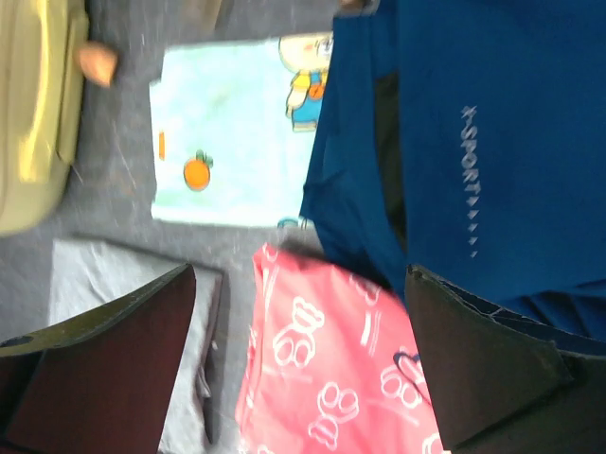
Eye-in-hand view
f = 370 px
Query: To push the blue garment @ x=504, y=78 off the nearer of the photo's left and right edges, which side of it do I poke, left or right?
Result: left
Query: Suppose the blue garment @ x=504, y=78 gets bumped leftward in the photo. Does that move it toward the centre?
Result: yes
